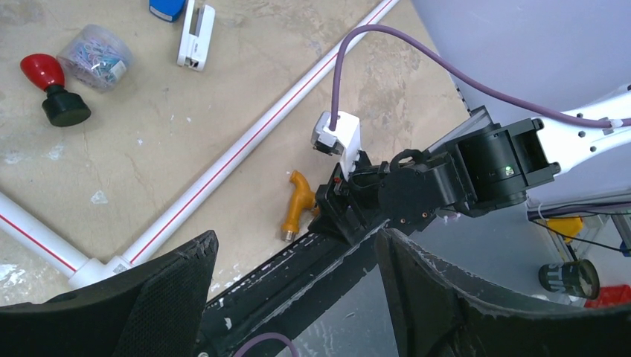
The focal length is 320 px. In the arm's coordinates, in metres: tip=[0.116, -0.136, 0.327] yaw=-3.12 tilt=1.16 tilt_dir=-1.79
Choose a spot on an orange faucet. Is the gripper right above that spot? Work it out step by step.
Orange faucet: pixel (303, 197)
Spot straight below the gripper: (196, 257)
Offset right in the image ~ 0.144 m
Offset up in the image ~ 0.094 m
Image right, in the arm's axes = (cos(yaw), sin(yaw)) = (cos(-3.12), sin(-3.12)) = (-1.000, -0.022)
Image up, in the arm's axes = (-sin(yaw), cos(yaw)) = (0.022, -1.000)
Move = offset right * image right + offset up * image up = 0.144 * (-1.000, -0.022) + 0.094 * (0.022, -1.000) = (-0.142, -0.097) m
Goal = tip + move = (0.116, -0.136) + (-0.142, -0.097) = (-0.026, -0.233) m
Distance to move = sqrt((-0.142)**2 + (-0.097)**2) = 0.172 m
Lined up (within 0.02 m)? 0.172 >= 0.02, so no
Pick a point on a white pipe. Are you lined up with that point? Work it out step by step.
White pipe: pixel (20, 224)
Spot straight below the gripper: (196, 257)
Offset right in the image ~ -0.174 m
Offset up in the image ~ 0.028 m
Image right, in the arm's axes = (cos(yaw), sin(yaw)) = (cos(-3.12), sin(-3.12)) = (-1.000, -0.022)
Image up, in the arm's axes = (-sin(yaw), cos(yaw)) = (0.022, -1.000)
Move = offset right * image right + offset up * image up = -0.174 * (-1.000, -0.022) + 0.028 * (0.022, -1.000) = (0.175, -0.024) m
Goal = tip + move = (0.116, -0.136) + (0.175, -0.024) = (0.291, -0.160) m
Distance to move = sqrt(0.175**2 + (-0.024)**2) = 0.177 m
Lined up (within 0.02 m)? 0.177 >= 0.02, so no
